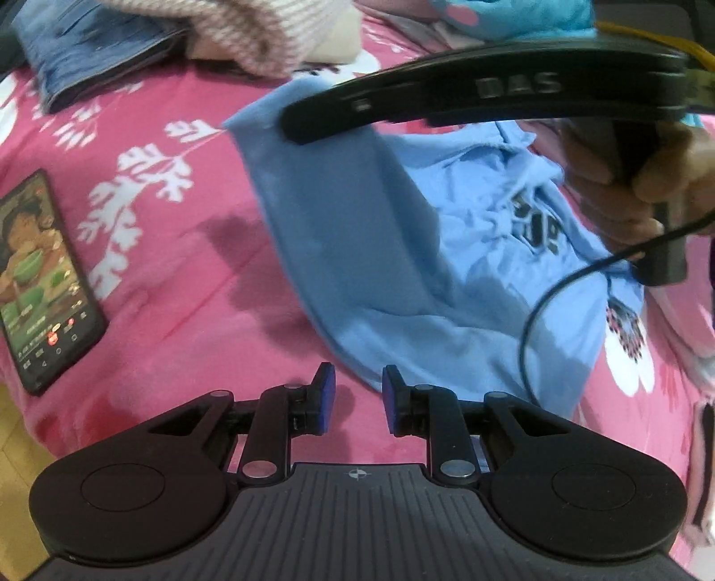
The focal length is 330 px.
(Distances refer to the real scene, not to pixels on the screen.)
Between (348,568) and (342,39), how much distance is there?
0.428 m

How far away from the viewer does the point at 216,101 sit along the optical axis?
0.762 ft

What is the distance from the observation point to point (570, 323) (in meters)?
0.277

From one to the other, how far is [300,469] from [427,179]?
0.271 meters

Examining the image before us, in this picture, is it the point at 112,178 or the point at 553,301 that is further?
the point at 553,301

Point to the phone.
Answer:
(40, 277)

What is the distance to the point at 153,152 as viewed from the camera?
0.190 m

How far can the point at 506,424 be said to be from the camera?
0.244ft

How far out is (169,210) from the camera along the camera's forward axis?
0.180 meters

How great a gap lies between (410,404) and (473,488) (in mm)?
41

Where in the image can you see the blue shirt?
(402, 250)

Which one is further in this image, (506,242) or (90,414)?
(506,242)

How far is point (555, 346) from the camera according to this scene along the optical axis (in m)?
0.255

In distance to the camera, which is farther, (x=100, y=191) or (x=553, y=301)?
(x=553, y=301)

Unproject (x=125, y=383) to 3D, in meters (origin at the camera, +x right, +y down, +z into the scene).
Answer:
(-0.116, 0.041, 0.134)

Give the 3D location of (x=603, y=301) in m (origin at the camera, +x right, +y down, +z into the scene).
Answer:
(0.277, 0.001, 0.315)

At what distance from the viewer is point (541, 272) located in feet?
0.932

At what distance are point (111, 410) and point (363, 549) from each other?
0.148 meters

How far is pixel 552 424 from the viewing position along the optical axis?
0.072 meters

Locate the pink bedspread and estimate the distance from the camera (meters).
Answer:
(188, 277), 0.169 meters
